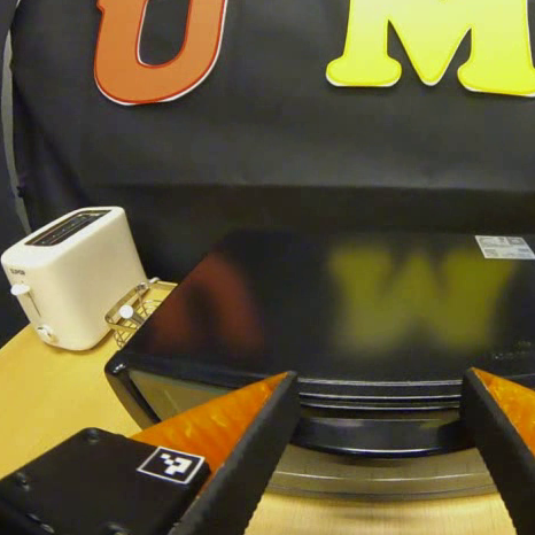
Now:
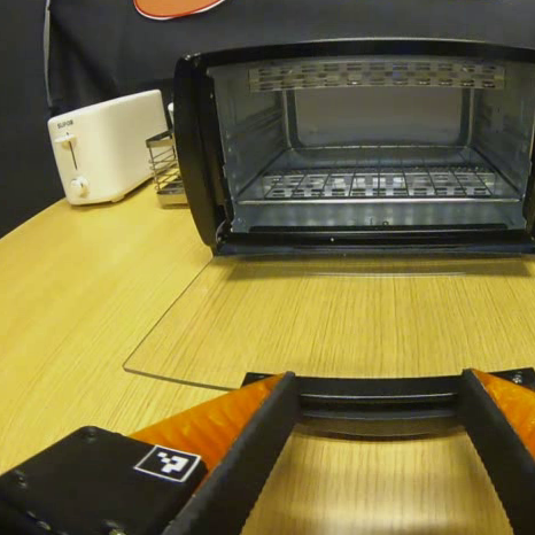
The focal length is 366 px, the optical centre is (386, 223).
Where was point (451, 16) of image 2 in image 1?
[469, 127]
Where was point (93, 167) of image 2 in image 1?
[56, 317]
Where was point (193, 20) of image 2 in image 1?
[159, 109]
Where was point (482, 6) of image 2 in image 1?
[508, 111]
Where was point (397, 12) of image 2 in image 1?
[403, 119]
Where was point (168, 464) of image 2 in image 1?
on the gripper
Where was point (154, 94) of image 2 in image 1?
[116, 219]
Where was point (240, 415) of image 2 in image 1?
on the gripper
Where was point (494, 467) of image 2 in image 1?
on the gripper
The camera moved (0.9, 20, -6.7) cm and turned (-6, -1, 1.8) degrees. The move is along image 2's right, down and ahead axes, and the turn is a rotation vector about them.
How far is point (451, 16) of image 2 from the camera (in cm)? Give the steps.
Same point in image 1: (469, 127)
Lens distortion: too large to triangulate
Depth ≈ 54.9 cm
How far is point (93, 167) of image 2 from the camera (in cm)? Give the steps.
Same point in image 1: (56, 317)
Lens distortion: too large to triangulate
Depth ≈ 37.4 cm
